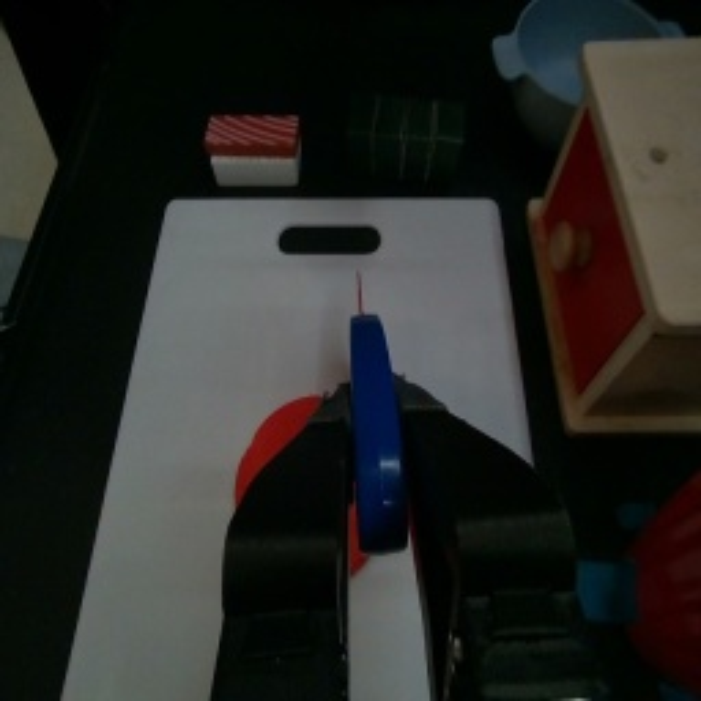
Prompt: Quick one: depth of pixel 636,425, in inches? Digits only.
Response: 10.8

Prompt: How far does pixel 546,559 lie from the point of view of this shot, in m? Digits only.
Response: 0.072

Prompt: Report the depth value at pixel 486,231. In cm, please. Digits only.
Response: 34.9

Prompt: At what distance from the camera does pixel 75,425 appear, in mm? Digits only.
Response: 283

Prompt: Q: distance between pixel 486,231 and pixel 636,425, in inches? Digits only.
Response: 6.0

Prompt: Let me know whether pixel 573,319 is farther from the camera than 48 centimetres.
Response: no

